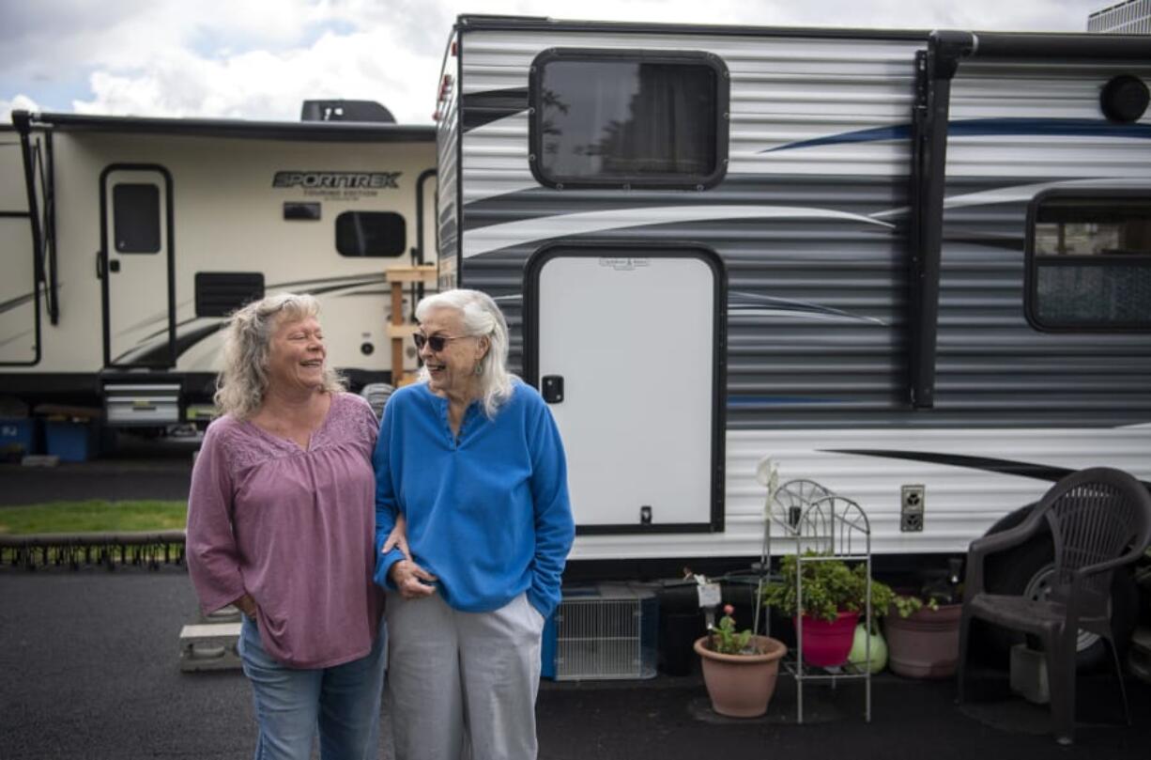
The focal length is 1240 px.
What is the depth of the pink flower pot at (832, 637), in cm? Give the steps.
Edge pixels: (798, 619), (859, 619)
Real size ~ 25.7 cm
Size in pixels = 859 - 798 = 61 px
Distance from the camera = focal length * real size / size in pixels = 1240 * 25.7 / 61 = 522.4 cm
